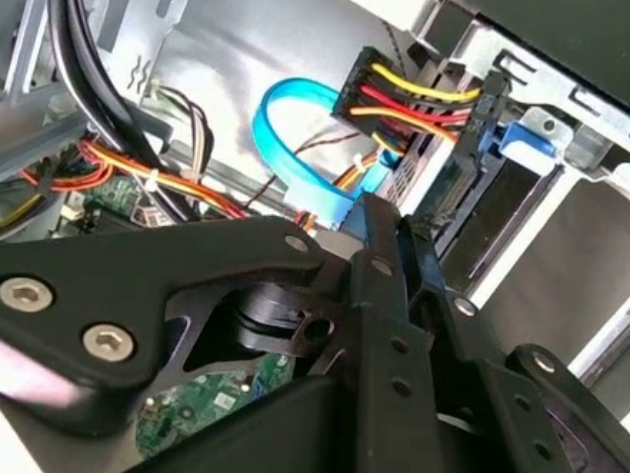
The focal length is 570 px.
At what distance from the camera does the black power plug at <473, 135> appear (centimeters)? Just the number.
14.7

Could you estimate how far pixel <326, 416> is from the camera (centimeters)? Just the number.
8.0

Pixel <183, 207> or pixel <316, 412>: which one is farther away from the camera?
pixel <183, 207>

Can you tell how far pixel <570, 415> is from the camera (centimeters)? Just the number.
10.0

